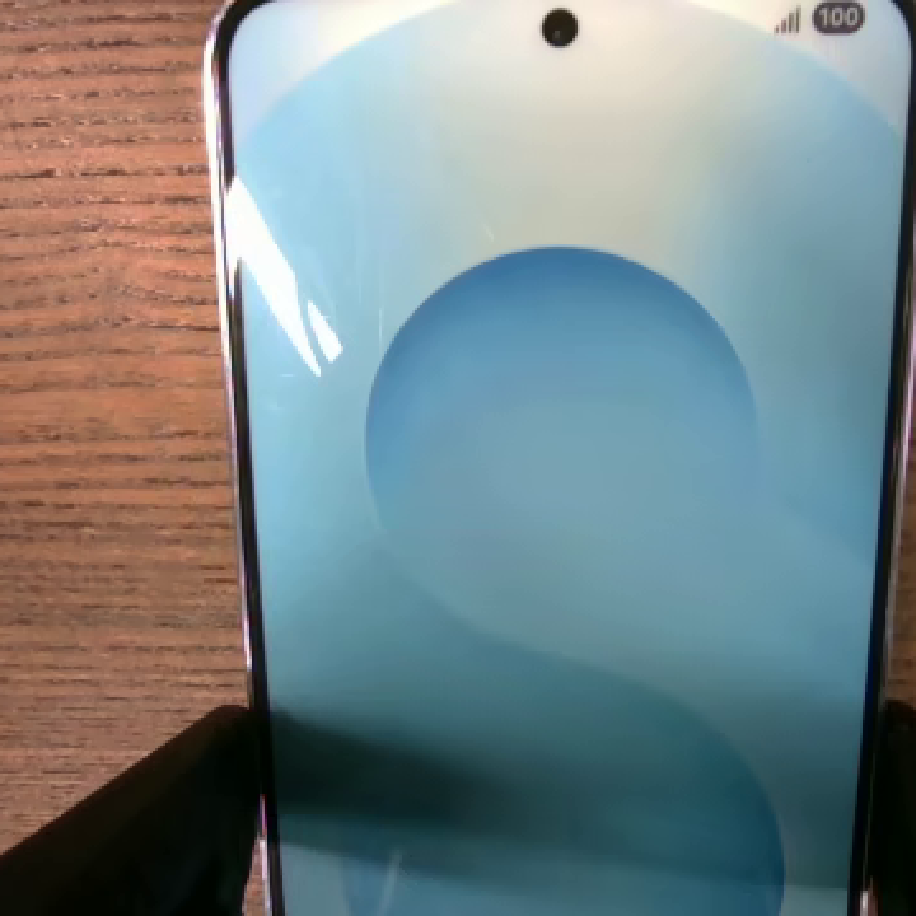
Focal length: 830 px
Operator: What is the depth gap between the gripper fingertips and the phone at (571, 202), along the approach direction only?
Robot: 1.2 cm
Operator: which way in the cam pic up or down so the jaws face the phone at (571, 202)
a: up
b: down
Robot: a
